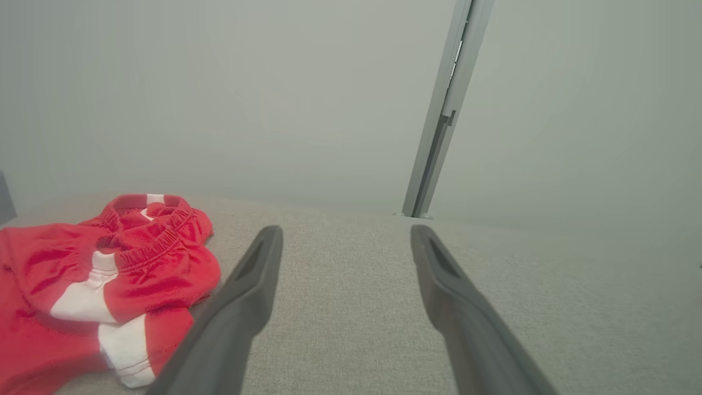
Prompt: The garment near (x=89, y=282) — depth (meters)? Just the number.
Response: 0.223

Prompt: Please tell me the depth of the surface at (x=198, y=247) as seen from the camera. (Unit: meters) Just the number.
Response: 0.291

Prompt: Is the surface at (x=214, y=142) farther from the camera than the surface at (x=586, y=205), or is it the other way around?
Response: surface at (x=586, y=205)

